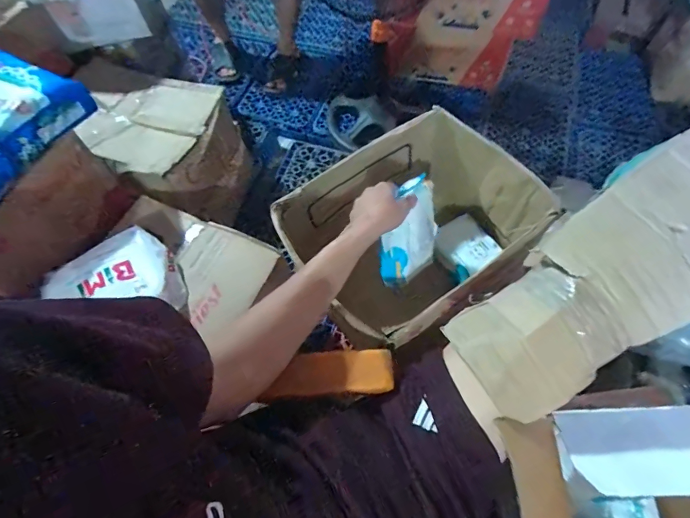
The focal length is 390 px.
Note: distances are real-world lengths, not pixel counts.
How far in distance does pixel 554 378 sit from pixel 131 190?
34.57 inches

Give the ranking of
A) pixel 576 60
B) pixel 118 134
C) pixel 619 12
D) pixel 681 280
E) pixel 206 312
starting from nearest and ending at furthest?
pixel 681 280 < pixel 206 312 < pixel 118 134 < pixel 576 60 < pixel 619 12

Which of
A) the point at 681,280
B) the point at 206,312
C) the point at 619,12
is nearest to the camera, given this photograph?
the point at 681,280

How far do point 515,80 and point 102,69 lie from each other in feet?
4.393

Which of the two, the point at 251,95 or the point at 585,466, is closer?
the point at 585,466

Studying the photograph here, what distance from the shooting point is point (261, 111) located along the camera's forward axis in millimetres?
1500

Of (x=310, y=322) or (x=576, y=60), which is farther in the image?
(x=576, y=60)

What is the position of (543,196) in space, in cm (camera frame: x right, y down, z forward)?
(32.9, -10.4, 62.3)

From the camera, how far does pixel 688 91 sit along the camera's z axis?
1.327 m

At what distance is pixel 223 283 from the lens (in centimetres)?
74.5

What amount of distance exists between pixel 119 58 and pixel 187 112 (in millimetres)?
261

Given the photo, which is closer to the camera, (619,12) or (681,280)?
(681,280)

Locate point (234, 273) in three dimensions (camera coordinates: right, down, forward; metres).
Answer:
(-0.210, 0.027, 0.756)

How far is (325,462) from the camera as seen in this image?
0.419 meters

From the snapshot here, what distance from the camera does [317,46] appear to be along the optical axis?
1.589 meters

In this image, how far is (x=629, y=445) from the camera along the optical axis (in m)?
0.427

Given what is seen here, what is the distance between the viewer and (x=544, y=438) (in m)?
0.439

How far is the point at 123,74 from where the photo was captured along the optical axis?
107.9cm

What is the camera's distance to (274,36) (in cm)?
167.3

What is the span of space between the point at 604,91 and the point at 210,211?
1493mm

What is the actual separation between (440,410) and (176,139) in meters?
0.850

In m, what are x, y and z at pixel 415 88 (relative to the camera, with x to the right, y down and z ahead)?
(0.276, -0.659, 1.487)
